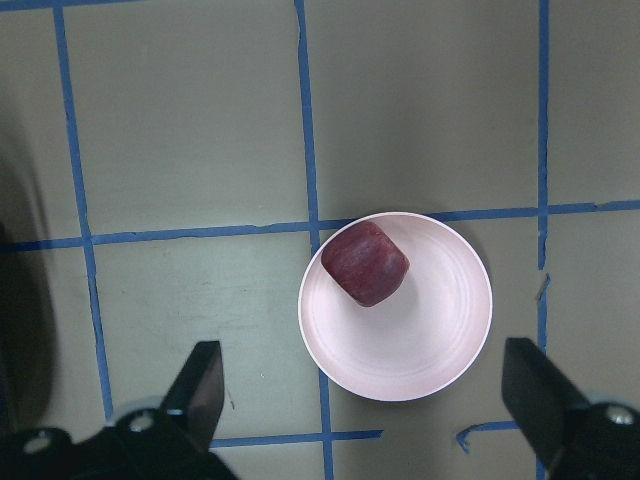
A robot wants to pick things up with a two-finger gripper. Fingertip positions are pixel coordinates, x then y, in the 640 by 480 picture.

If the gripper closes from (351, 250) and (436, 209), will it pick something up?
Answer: No

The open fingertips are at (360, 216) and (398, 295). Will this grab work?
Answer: Yes

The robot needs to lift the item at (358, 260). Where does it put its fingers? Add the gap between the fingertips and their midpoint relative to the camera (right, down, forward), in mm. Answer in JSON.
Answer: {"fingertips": [[322, 281], [408, 242]], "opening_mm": 90, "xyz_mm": [35, 23, 449]}

